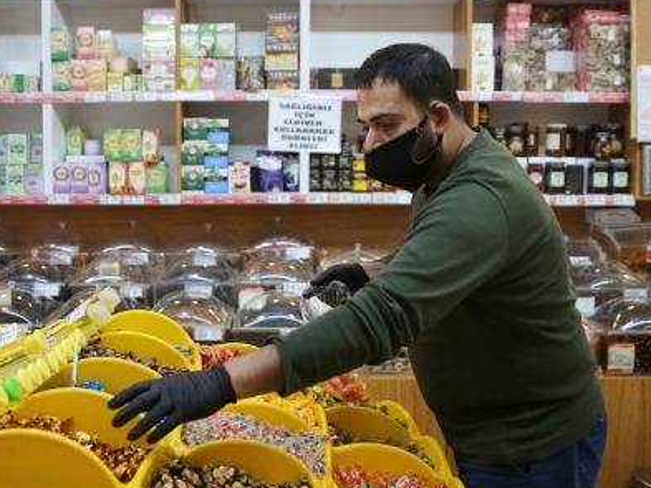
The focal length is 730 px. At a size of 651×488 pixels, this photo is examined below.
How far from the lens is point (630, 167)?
11.1ft

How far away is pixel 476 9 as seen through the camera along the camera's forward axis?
3566 mm

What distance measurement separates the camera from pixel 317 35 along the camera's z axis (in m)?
3.59

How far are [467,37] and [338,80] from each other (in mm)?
600

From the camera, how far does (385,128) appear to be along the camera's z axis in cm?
150

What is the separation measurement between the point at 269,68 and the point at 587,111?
1.62 meters

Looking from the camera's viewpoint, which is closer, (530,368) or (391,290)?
(391,290)

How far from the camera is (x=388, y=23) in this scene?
3586 mm

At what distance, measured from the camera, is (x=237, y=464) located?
1405mm

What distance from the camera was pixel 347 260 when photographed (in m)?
3.25

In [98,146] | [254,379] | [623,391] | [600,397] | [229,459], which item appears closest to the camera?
[254,379]

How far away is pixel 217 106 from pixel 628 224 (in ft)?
6.77

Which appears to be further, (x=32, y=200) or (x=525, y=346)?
(x=32, y=200)

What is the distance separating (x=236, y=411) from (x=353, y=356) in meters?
0.53

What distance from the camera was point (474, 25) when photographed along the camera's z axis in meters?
3.26

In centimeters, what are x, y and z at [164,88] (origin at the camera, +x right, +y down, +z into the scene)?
(-71, -69, 318)

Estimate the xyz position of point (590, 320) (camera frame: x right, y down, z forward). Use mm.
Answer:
(1033, 297, 2928)

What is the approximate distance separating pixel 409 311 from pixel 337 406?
636 mm

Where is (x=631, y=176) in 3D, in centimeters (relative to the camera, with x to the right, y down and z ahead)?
(138, -31, 339)

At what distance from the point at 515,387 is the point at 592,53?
2.22 meters

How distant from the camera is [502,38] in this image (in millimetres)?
3357

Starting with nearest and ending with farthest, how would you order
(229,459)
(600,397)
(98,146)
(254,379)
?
(254,379), (229,459), (600,397), (98,146)

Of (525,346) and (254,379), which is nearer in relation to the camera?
(254,379)
